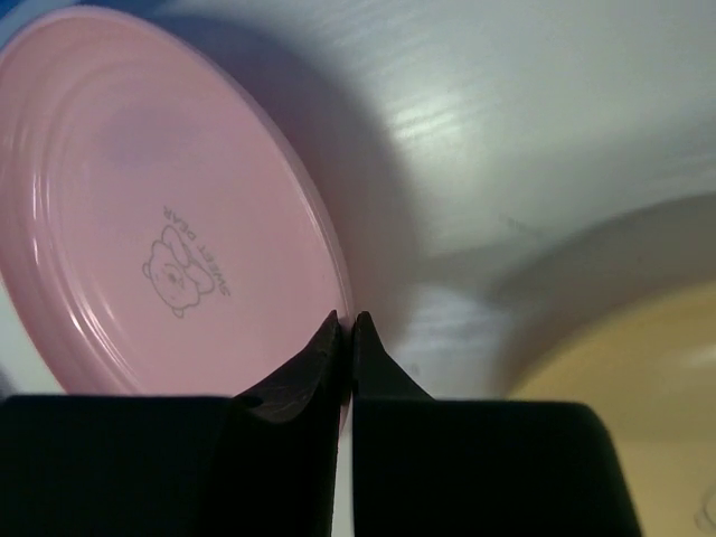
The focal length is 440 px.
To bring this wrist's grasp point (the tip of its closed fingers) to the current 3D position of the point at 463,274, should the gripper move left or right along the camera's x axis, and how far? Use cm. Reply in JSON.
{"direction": "right", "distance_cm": 3.9}

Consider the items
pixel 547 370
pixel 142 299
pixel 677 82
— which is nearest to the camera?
pixel 677 82

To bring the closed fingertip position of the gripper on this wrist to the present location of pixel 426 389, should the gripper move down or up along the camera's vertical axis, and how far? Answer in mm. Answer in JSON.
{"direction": "down", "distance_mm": 31}

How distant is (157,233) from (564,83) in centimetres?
16.3

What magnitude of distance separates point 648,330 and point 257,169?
13.5cm

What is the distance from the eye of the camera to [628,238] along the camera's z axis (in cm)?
13.2

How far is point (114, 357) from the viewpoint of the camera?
0.729ft

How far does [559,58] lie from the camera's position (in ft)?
0.404

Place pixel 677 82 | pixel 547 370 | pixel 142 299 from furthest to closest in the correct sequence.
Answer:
pixel 142 299 → pixel 547 370 → pixel 677 82

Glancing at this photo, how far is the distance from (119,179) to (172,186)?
0.030 metres

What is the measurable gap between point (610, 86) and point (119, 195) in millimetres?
187

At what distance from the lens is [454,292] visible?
0.516 ft

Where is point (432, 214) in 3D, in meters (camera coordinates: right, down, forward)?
(0.022, -0.017, 0.151)

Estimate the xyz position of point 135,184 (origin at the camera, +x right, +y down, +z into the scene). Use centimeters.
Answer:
(-9.6, -3.4, 18.1)

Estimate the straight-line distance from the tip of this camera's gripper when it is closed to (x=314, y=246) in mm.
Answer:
29

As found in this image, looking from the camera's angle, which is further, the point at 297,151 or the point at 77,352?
the point at 77,352

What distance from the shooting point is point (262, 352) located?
0.183 m

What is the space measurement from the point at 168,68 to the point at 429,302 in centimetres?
12.2

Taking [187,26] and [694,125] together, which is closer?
[694,125]

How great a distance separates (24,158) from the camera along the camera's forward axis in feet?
0.633

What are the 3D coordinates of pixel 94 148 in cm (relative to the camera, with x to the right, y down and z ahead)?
(-11.4, -4.9, 18.2)

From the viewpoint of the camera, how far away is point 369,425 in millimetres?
33

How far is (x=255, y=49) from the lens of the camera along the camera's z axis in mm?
154

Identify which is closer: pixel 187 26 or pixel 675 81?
pixel 675 81

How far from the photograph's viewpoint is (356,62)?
0.143 metres

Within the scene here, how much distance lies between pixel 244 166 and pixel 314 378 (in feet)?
0.311

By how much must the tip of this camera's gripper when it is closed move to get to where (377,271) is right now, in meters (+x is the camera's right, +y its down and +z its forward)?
(0.009, -0.017, 0.015)
